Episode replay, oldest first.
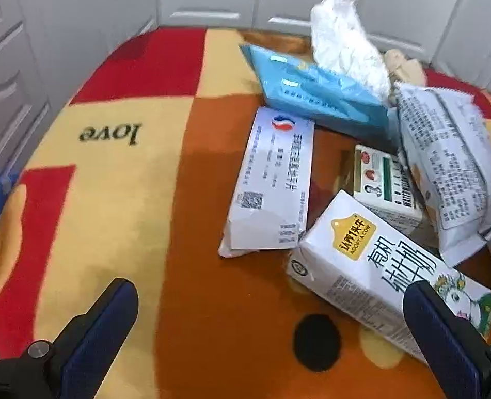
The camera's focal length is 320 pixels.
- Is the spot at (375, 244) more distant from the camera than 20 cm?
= Nope.
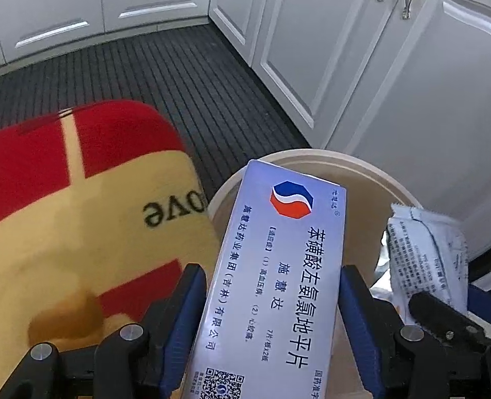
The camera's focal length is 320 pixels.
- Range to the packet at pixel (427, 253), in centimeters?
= 17.1
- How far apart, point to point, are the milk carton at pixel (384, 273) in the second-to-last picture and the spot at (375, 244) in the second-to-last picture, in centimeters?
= 1.6
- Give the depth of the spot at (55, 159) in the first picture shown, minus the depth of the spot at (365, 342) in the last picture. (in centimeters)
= 14.9
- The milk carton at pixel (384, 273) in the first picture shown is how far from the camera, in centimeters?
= 14.3
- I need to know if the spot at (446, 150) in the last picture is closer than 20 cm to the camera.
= Nope.
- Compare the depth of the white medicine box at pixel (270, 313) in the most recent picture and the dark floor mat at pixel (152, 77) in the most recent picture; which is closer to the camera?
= white medicine box
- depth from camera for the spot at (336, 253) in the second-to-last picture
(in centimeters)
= 14.9
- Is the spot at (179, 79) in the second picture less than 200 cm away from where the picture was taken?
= Yep.
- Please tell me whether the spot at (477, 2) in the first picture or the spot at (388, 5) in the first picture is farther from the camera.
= spot at (388, 5) in the first picture
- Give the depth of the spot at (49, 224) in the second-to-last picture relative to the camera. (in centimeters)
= 19.2
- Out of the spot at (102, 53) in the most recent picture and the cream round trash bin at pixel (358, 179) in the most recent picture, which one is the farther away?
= spot at (102, 53) in the most recent picture
